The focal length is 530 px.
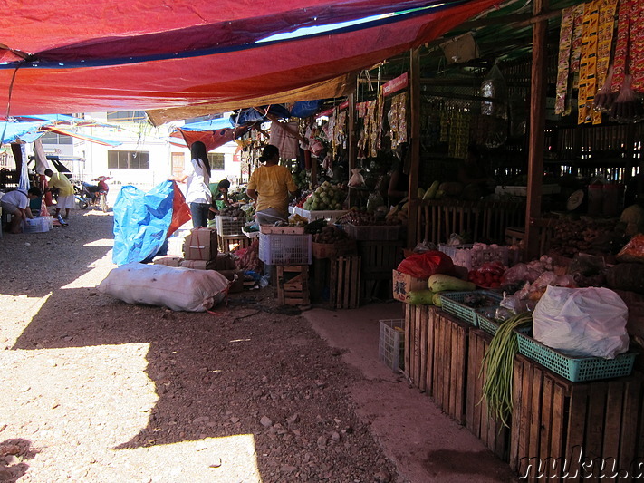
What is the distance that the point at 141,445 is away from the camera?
3.57 m

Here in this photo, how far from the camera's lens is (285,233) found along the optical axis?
7.08 metres

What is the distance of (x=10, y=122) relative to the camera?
1084 centimetres

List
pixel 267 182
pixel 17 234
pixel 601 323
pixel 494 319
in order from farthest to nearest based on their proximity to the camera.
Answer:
pixel 17 234 → pixel 267 182 → pixel 494 319 → pixel 601 323

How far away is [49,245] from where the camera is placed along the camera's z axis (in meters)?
12.8

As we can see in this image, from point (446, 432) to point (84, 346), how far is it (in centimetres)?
388

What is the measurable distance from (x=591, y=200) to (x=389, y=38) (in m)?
3.32

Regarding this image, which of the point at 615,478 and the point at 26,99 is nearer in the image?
the point at 615,478

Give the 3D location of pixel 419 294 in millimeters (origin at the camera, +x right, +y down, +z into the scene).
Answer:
(805, 440, 4329)

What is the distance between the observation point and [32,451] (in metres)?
3.47

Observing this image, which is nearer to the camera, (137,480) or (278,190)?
(137,480)

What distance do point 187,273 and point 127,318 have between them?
92 cm

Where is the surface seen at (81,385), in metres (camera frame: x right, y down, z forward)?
(-2.09, 1.25, 4.56)

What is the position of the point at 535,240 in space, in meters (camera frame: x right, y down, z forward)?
(2.18, -0.01, 5.37)

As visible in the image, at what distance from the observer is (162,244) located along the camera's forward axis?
33.1 feet

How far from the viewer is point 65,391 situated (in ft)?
14.6

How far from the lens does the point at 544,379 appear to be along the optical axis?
9.37 ft

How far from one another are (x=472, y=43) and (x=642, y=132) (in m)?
3.37

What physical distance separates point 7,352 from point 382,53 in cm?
474

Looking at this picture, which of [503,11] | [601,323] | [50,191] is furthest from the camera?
[50,191]

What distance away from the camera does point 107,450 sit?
11.5 feet

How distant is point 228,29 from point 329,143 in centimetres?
816

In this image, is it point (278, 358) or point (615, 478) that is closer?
point (615, 478)
